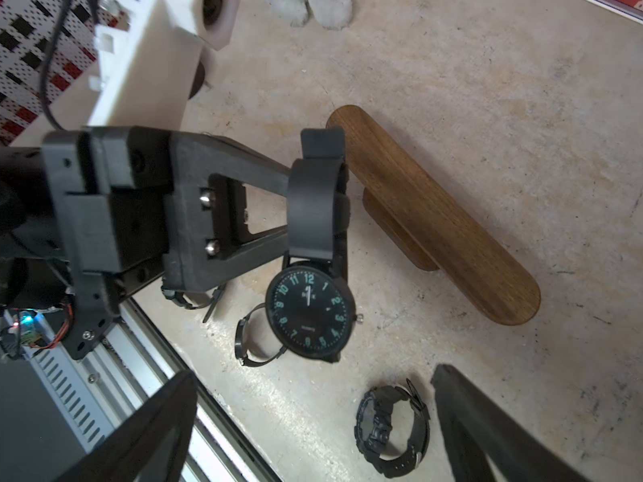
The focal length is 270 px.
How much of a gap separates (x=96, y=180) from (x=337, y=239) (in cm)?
8.9

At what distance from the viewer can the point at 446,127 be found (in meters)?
0.367

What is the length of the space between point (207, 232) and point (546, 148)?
16.45 inches

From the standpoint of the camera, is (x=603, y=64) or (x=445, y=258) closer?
(x=445, y=258)

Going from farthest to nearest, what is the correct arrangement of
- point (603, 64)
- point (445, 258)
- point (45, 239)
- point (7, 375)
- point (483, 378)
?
point (603, 64) → point (7, 375) → point (483, 378) → point (445, 258) → point (45, 239)

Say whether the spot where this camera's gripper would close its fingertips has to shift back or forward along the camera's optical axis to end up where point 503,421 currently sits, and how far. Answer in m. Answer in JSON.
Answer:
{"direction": "back", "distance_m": 0.025}

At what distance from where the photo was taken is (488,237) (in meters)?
0.245

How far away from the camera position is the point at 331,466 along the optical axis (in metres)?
0.290

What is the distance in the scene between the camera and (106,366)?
0.329 metres

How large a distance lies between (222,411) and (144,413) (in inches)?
11.35

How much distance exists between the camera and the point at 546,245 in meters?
0.323

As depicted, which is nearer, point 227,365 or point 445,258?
point 445,258

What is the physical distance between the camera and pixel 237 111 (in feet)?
1.315

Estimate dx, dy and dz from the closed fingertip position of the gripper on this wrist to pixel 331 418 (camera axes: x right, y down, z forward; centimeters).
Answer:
(1.4, 13.2, 20.4)

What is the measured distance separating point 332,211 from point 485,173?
32.4cm

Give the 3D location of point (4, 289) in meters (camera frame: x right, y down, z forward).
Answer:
(-0.311, 0.045, 0.254)

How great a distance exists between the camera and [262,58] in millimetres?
419

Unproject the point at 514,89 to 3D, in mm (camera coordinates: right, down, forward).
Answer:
(259, -191, 371)

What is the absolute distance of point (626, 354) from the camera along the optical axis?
0.292 metres

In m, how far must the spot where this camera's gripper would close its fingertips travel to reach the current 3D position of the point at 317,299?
0.031

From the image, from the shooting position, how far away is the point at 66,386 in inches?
12.81

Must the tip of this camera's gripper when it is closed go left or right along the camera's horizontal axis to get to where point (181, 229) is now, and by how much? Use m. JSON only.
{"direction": "left", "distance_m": 0.060}

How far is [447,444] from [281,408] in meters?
0.260

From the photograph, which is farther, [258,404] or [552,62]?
[552,62]

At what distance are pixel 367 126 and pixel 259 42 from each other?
0.281 metres

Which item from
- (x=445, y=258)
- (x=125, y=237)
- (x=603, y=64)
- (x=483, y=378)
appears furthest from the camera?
(x=603, y=64)

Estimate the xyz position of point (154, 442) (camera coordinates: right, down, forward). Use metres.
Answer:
(-0.045, 0.051, 0.072)
